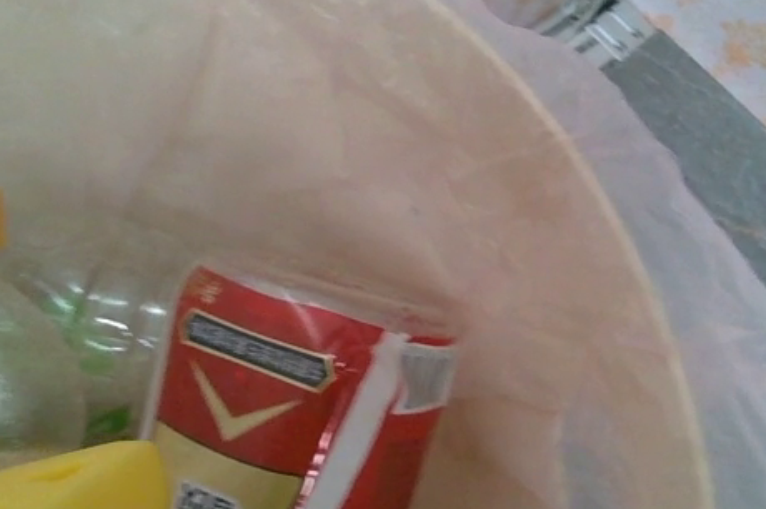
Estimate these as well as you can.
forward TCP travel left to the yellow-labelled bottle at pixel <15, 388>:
2.7 inches
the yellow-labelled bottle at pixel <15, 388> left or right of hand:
Left
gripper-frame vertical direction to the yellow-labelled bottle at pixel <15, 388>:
Down
